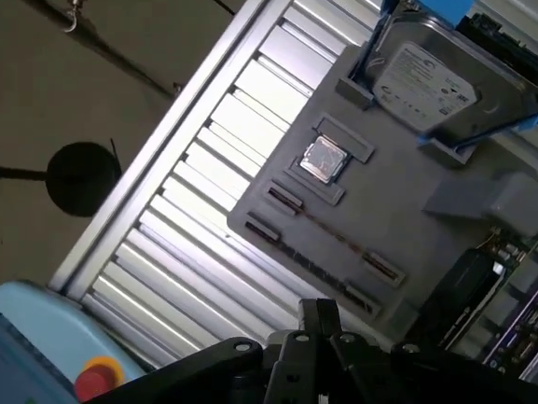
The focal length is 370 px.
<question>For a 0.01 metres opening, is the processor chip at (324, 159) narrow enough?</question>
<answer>No</answer>
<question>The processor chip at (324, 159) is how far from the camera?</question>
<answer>0.328 metres</answer>
